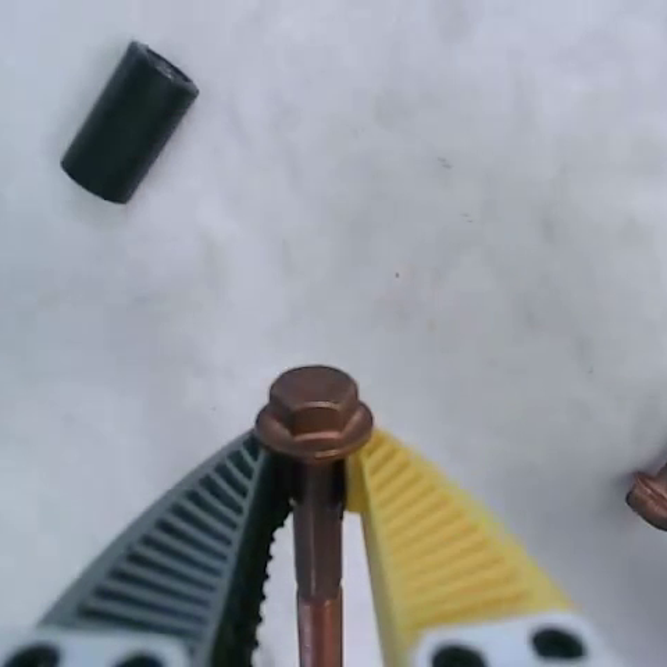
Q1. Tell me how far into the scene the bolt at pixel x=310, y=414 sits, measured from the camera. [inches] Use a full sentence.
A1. Seen from the camera, the bolt at pixel x=310, y=414 lies at a depth of 4.5 inches.

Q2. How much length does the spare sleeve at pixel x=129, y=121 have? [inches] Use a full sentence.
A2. Along its longest axis, the spare sleeve at pixel x=129, y=121 measures 1.6 inches.

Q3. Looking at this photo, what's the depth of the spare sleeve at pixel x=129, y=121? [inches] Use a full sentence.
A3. The distance from the camera to the spare sleeve at pixel x=129, y=121 comes out to 6.5 inches.

